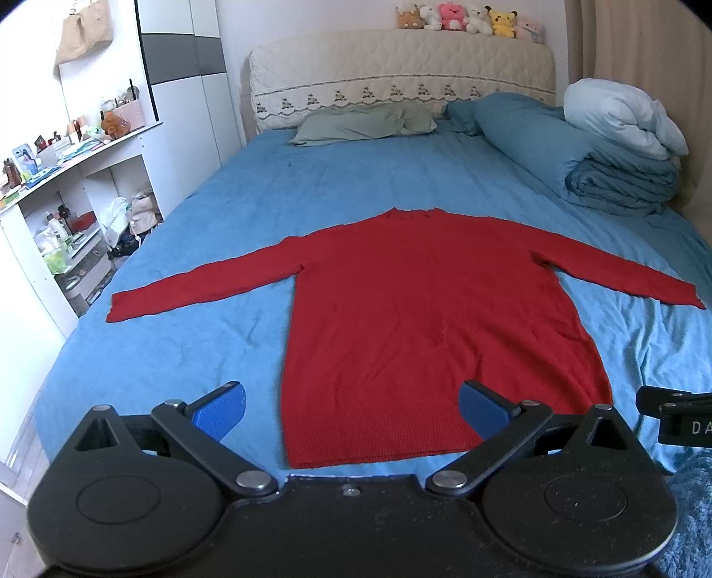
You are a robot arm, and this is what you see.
The range offset of the spot at pixel [468, 75] beyond the blue-sheeted bed near [312, 187] is 0.473 metres.
The spot at pixel [483, 513] has a depth from the camera of 0.049 metres.
Looking through the camera, the spot at pixel [126, 378] is about 0.426 metres away.
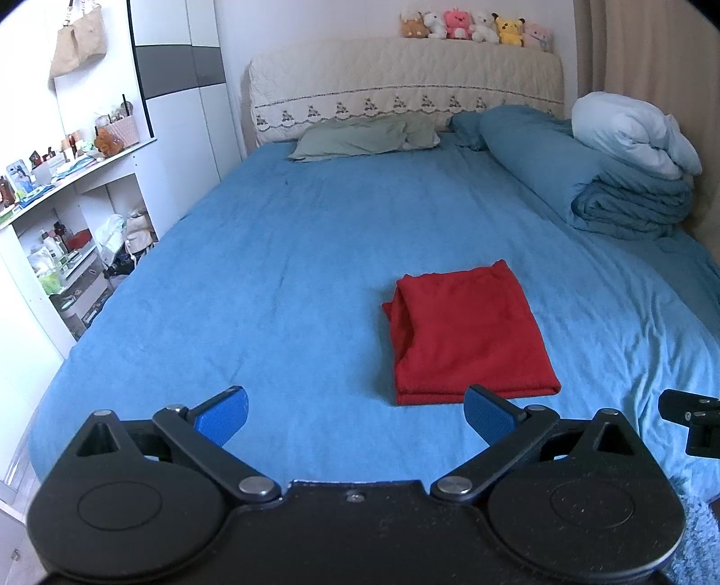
The range offset of the spot at pixel [204, 47] beyond the blue bed sheet near [280, 278] is 0.597 metres.
The rolled blue duvet near [599, 180] has a depth from the camera of 0.622 metres.
Looking through the camera, the headboard near [405, 84] is about 1.441 metres away.
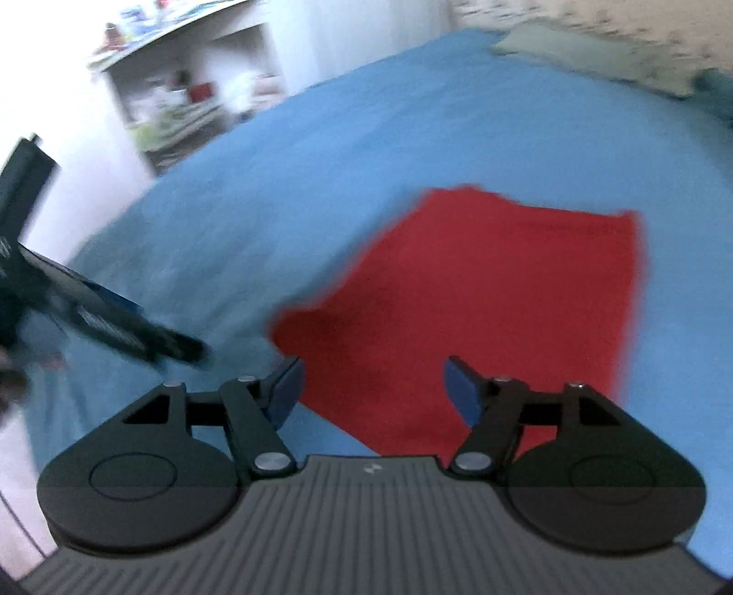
The range offset of the cluttered shelf near [183, 101] beyond the red garment near [495, 311] is 0.682 metres.
The spot at pixel [384, 74] has a depth from the camera of 0.698 metres.
Looking through the camera, the spot at pixel [637, 269] is about 0.232 metres away.
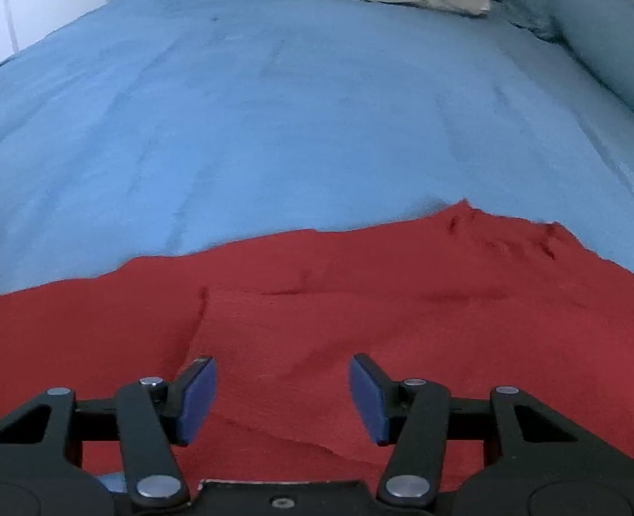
The range offset of the blue bedspread near [266, 115] beyond the spot at pixel [454, 254] is 0.124 metres.
The red garment near [346, 296] has a depth from the camera of 0.261 metres.
Looking through the camera, the spot at pixel [359, 380] is about 0.127 metres away.
